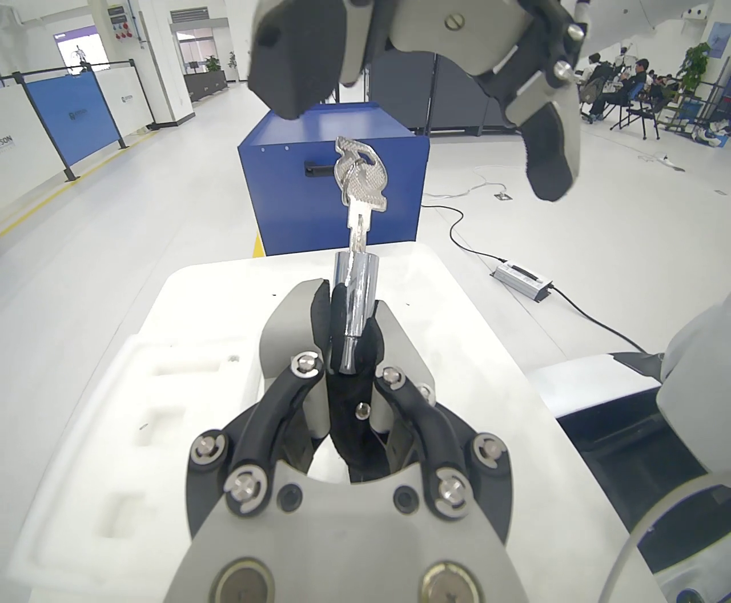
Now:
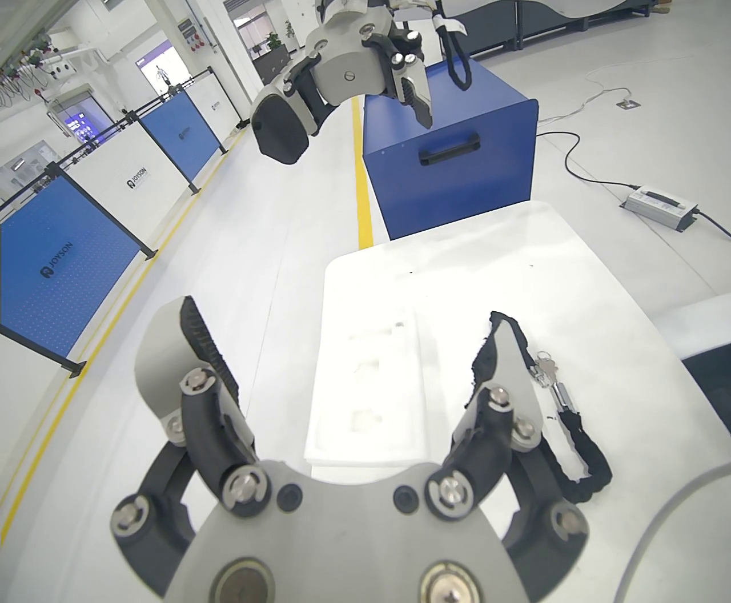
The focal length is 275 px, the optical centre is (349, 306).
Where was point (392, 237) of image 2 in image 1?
[267, 253]
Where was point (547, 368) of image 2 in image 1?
hidden
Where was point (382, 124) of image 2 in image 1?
[273, 128]
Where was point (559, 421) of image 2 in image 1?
hidden
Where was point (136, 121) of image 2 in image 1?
[19, 84]
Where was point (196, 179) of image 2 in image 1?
[77, 166]
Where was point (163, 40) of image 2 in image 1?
[90, 24]
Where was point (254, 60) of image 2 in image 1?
[187, 75]
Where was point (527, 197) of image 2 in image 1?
[413, 239]
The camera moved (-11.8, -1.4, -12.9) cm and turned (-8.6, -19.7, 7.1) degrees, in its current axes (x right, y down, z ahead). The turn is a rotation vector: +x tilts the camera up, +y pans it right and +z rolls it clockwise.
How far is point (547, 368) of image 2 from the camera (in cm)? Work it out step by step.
Match in image 1: hidden, so can't triangulate
Depth: about 43.1 cm
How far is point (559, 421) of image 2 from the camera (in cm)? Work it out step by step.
Match in image 1: hidden, so can't triangulate
Depth: about 38.2 cm
